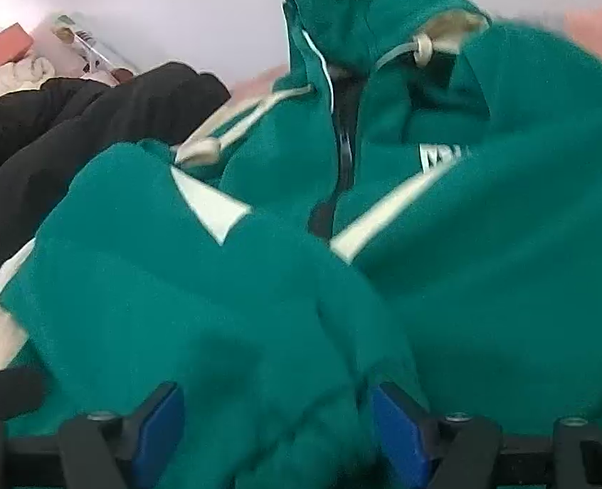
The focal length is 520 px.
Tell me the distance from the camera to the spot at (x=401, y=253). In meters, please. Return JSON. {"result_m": 0.280}
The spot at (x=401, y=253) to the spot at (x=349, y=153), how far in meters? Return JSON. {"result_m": 0.165}
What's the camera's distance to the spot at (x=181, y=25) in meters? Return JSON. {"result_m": 1.670}
